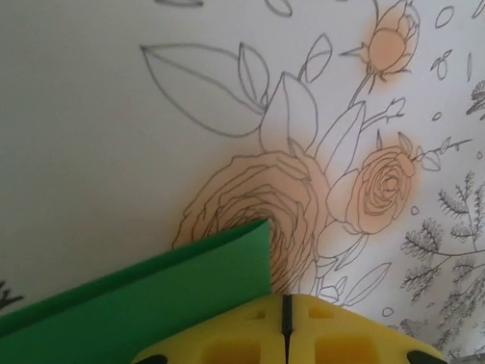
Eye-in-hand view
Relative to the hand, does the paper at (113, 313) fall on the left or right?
left
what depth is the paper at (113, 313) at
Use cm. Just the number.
6.6
